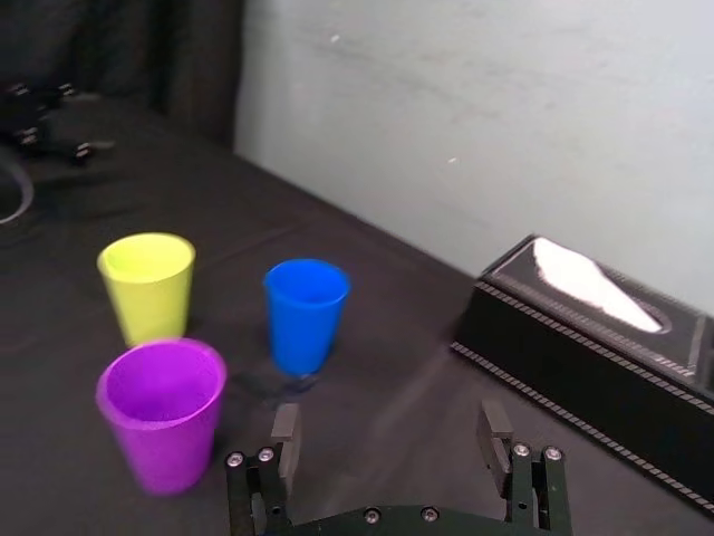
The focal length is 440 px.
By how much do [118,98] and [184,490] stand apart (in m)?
0.854

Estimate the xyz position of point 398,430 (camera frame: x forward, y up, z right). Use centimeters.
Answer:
(34.6, -12.3, 3.0)

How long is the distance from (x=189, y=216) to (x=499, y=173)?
50.5cm

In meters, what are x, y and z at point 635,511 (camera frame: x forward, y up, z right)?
(0.325, -0.177, 0.205)

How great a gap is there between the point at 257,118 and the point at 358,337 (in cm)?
83.1

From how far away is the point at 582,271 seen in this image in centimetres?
38.7

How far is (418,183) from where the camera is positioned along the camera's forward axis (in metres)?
0.858

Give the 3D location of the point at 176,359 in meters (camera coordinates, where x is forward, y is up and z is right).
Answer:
(0.273, -0.052, -0.115)

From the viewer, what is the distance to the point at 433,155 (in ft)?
2.685

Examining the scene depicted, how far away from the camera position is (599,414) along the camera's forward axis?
356 mm

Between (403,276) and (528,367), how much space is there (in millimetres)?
193

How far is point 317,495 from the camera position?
0.954 feet

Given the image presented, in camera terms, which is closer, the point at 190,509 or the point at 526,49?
the point at 190,509

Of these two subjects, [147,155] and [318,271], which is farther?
[147,155]

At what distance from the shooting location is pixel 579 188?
681 millimetres

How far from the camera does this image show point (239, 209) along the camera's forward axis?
592 millimetres

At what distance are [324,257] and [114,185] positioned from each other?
0.306m

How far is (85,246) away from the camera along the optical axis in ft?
1.525

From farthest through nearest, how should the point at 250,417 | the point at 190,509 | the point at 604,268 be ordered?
the point at 604,268, the point at 250,417, the point at 190,509

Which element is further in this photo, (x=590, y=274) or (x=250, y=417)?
(x=590, y=274)

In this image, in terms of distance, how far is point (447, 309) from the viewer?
0.491 meters

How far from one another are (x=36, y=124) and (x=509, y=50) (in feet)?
2.073

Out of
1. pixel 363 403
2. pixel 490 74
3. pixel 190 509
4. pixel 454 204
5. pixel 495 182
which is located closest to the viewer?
pixel 190 509
